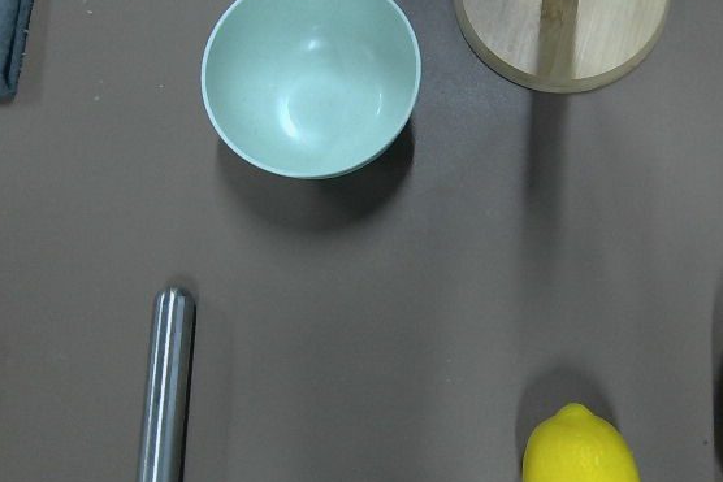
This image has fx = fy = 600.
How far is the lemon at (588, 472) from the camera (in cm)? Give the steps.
Physical span ≈ 6.1 cm
Edges: (523, 472), (637, 472)
Span in the image = 637 - 523 = 114 px
Distance from the camera = focal length * physical span / span in the image = 600 * 6.1 / 114 = 32.1 cm
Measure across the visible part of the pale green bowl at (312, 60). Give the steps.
Physical span ≈ 13.4 cm
Edges: (202, 74), (419, 74)
Span in the image = 419 - 202 = 217 px
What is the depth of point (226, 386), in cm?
39.0
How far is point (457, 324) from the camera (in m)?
0.392
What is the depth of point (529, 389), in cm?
38.3
